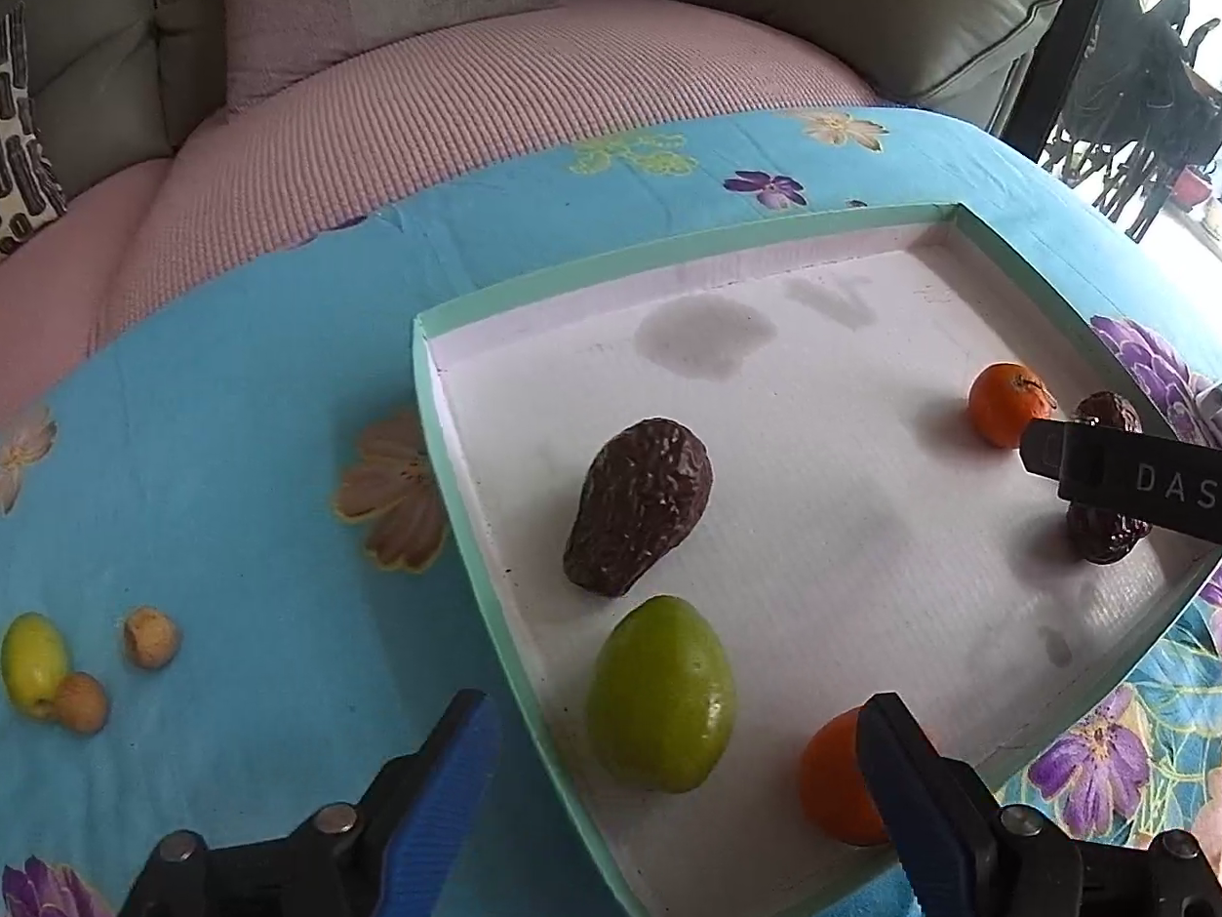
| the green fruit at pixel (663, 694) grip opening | 3.7 centimetres |
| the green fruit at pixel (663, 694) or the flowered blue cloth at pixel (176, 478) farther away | the flowered blue cloth |
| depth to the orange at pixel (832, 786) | 14.2 centimetres |
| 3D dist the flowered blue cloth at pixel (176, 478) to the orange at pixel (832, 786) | 28.4 centimetres |
